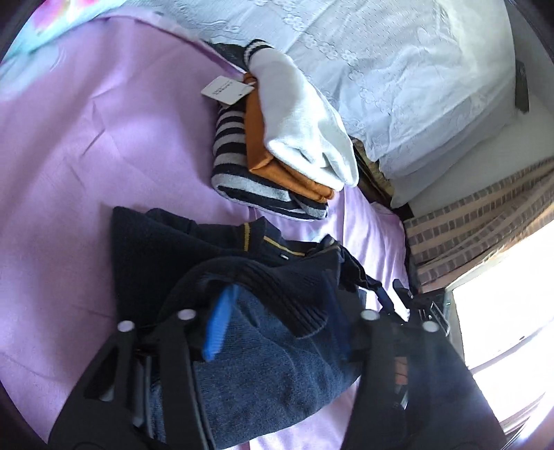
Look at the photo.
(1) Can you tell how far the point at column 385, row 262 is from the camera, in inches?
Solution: 23.6 inches.
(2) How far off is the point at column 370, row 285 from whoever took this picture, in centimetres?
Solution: About 29.0 centimetres.
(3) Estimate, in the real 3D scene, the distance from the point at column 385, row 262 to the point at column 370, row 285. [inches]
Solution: About 14.5 inches.
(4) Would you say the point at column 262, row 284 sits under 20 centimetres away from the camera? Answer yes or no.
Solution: yes
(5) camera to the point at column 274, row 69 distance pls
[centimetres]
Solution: About 20.4 centimetres from the camera.
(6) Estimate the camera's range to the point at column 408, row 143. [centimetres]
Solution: I'd estimate 61.3 centimetres.
